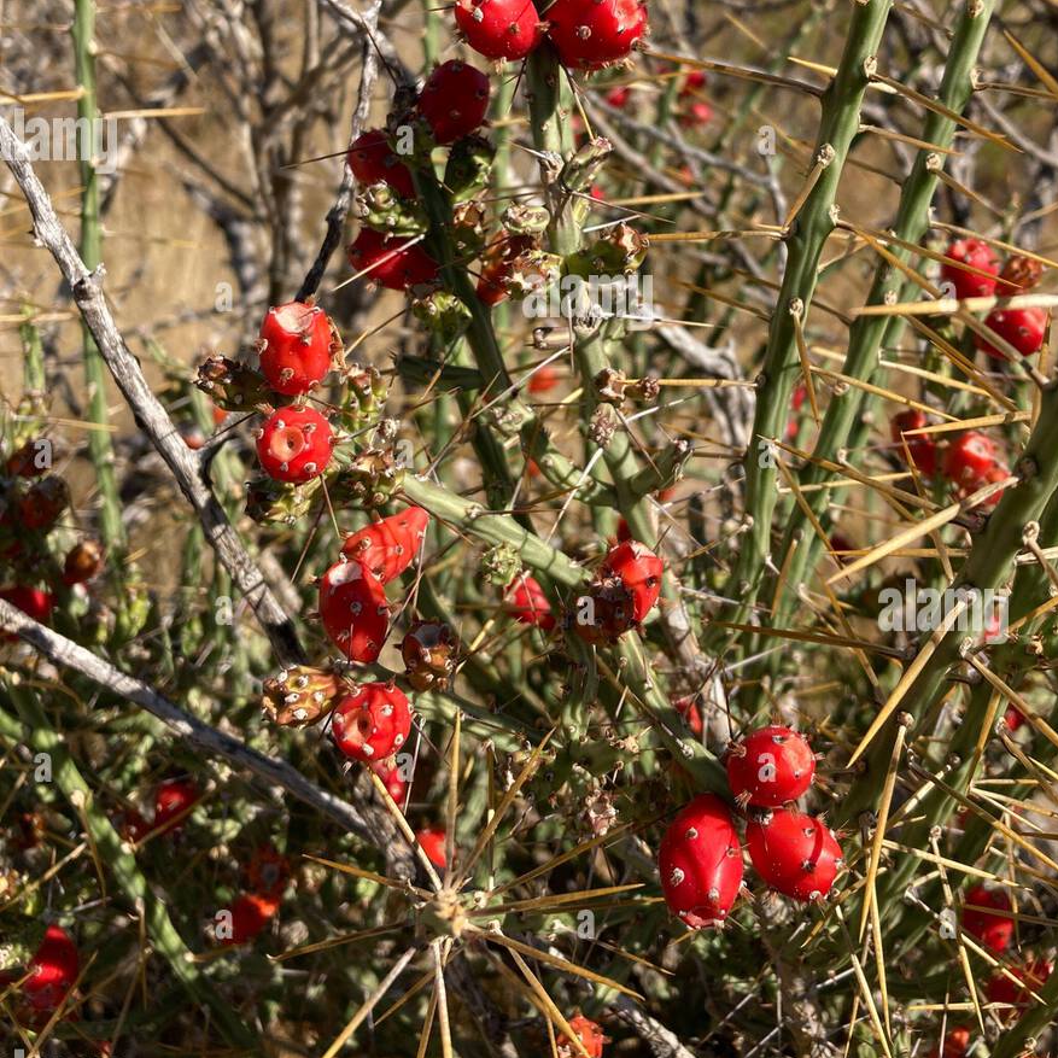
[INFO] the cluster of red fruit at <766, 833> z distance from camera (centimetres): 20.7
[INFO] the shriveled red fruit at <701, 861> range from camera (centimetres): 20.6
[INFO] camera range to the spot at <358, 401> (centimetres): 21.2
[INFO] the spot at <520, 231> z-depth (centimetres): 21.5
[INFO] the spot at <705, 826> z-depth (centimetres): 20.9
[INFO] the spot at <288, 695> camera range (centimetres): 20.4
